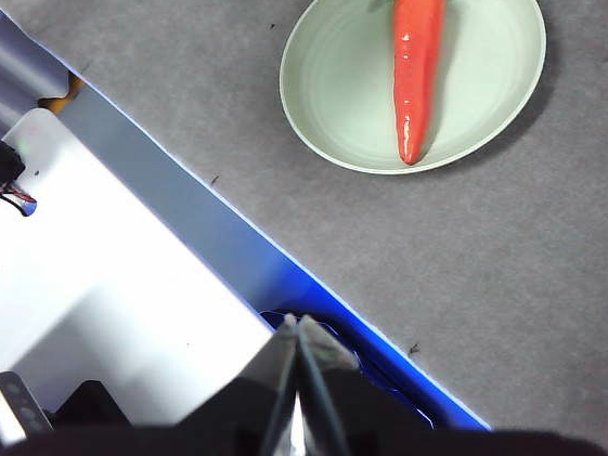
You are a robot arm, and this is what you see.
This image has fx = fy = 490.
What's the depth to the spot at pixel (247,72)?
45.4 cm
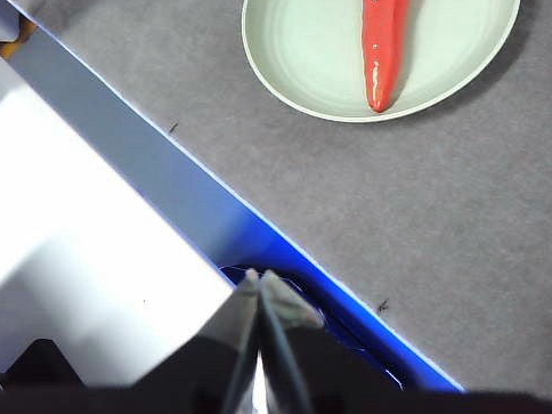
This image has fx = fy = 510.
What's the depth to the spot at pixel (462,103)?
35.8 cm
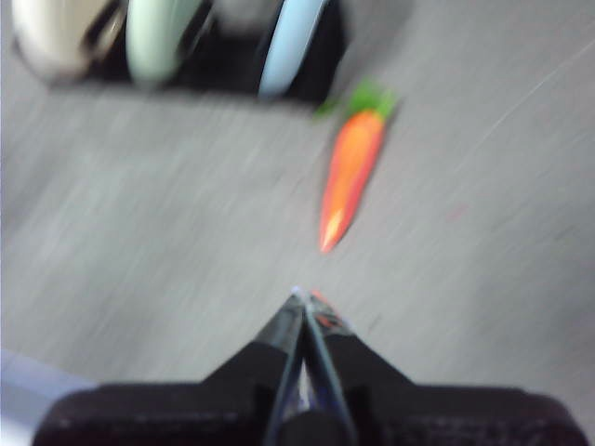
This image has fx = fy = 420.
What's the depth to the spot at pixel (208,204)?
44.7 cm
